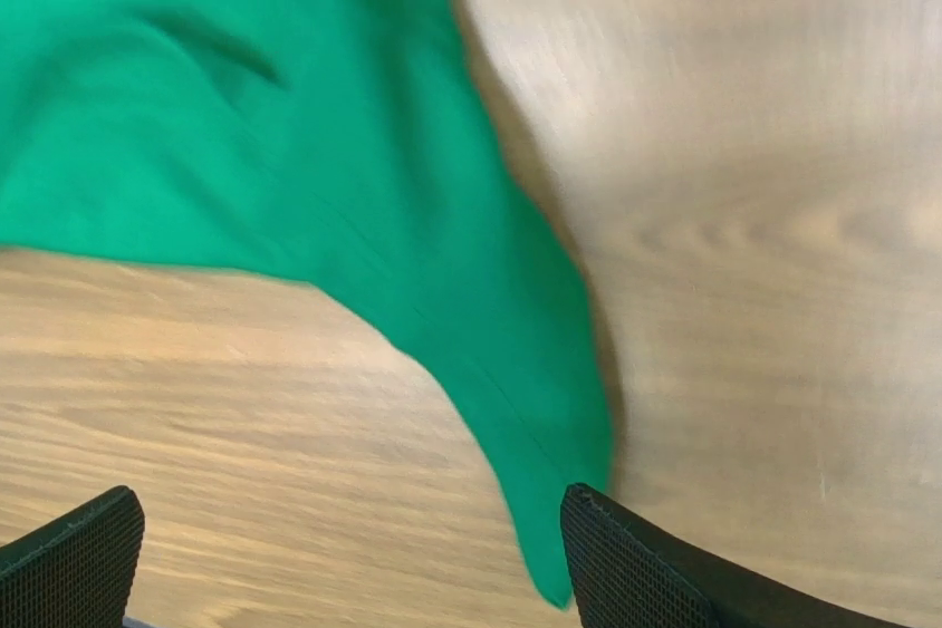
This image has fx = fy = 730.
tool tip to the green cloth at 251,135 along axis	15.1 centimeters.
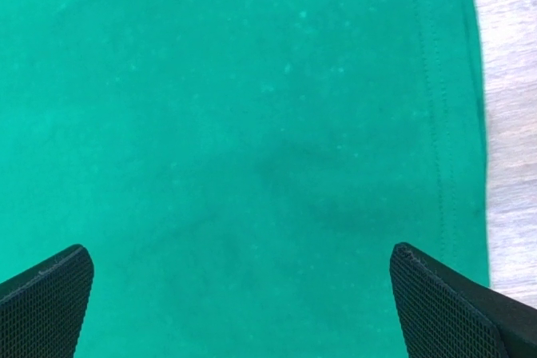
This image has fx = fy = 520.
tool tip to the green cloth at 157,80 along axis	14.1 centimeters.
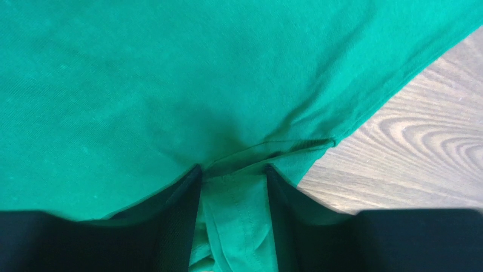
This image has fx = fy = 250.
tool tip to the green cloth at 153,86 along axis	2.6 centimeters.
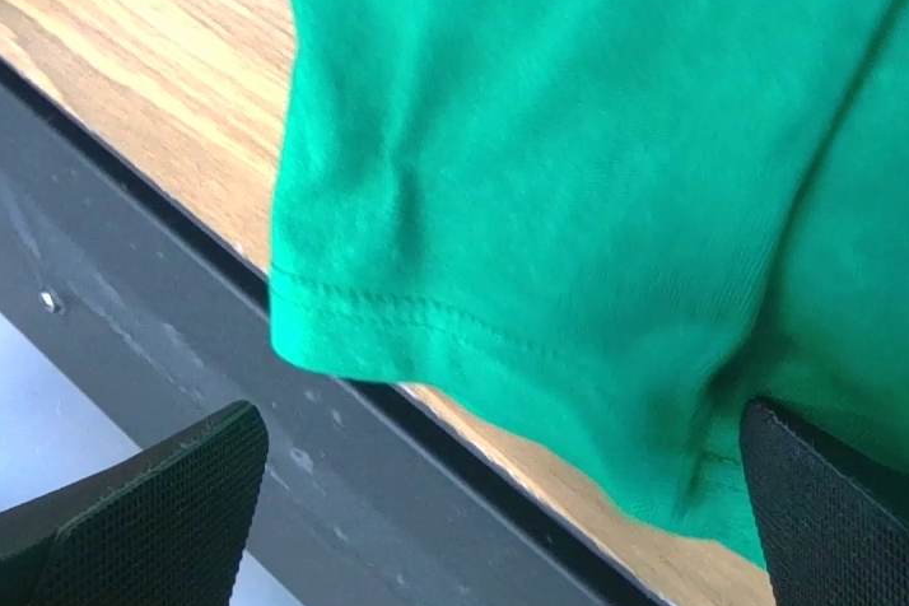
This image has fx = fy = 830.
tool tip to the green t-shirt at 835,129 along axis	1.5 centimeters.
